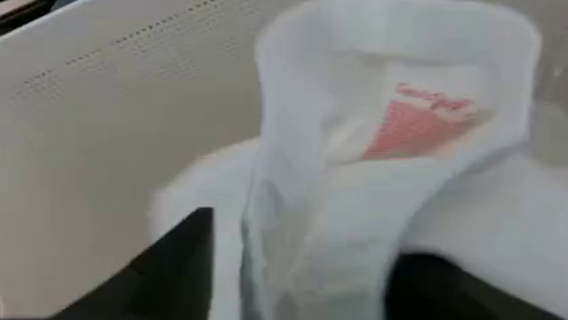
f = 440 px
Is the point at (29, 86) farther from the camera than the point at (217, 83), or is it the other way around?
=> the point at (217, 83)
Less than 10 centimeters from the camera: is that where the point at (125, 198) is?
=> no
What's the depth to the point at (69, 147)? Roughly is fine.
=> approximately 26 centimeters
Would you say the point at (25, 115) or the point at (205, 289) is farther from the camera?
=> the point at (25, 115)
